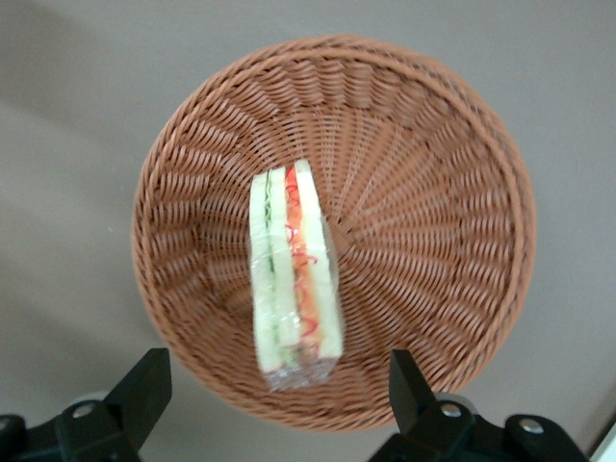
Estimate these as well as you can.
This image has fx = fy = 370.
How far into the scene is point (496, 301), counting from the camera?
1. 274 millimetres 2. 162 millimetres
1.
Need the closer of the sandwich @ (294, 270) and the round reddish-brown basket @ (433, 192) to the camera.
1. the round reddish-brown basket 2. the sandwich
2.
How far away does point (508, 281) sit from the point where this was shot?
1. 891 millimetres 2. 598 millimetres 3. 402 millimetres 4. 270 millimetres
4.
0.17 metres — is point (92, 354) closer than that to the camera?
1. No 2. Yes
1.
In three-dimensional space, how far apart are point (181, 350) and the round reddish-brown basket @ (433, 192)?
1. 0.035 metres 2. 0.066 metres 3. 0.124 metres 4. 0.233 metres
4.
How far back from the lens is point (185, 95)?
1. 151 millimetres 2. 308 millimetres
2.
